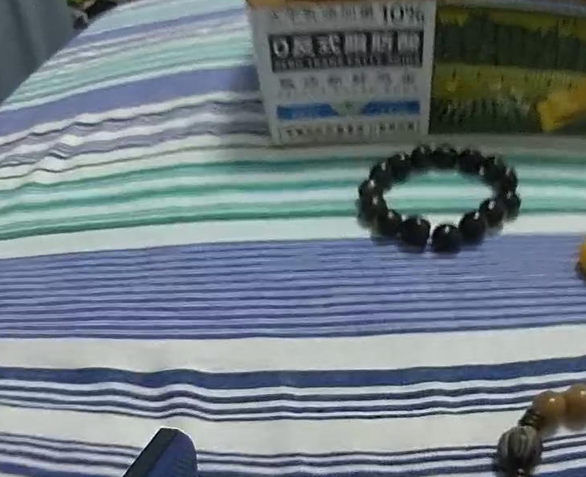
<question>What distance separates point 373,289 from the camera? (Unit: metres) Tell me briefly.</question>
<answer>Along the camera's viewing axis, point 373,289 is 0.188m out.</answer>
<question>What distance separates point 374,58 from the camera? (Unit: metres) Tell me briefly.</question>
<answer>Along the camera's viewing axis, point 374,58 is 0.237m out.</answer>
<question>What distance separates point 74,81 from the camera? (Unit: metres) Tell me briefly.</question>
<answer>Along the camera's viewing axis, point 74,81 is 0.420m out.</answer>
<question>What distance separates point 347,223 from the camera? (Unit: metres) Tell me briefly.</question>
<answer>Along the camera's viewing axis, point 347,223 is 0.219m out.</answer>
